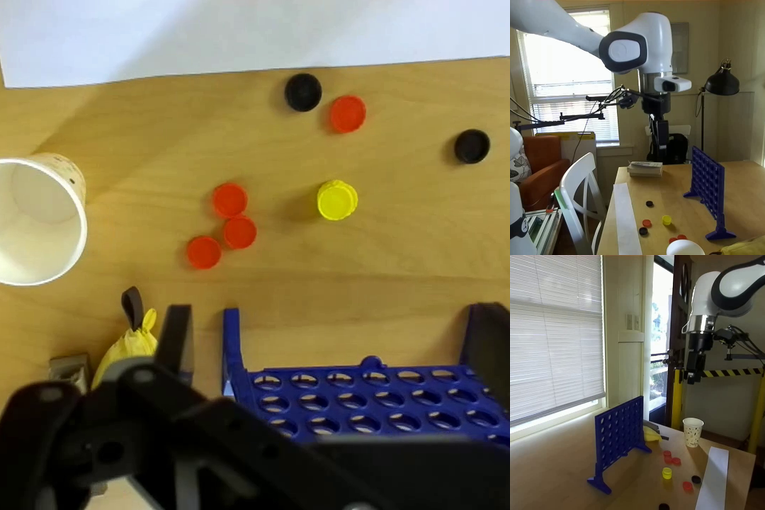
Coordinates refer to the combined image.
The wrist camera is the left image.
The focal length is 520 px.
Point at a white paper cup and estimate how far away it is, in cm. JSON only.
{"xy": [18, 221], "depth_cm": 44.2}
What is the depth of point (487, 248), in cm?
51.7
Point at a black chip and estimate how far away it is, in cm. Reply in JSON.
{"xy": [304, 94], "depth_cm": 44.2}
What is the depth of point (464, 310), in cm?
54.2
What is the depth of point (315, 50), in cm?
43.4
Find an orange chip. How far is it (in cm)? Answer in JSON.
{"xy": [202, 253], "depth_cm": 48.6}
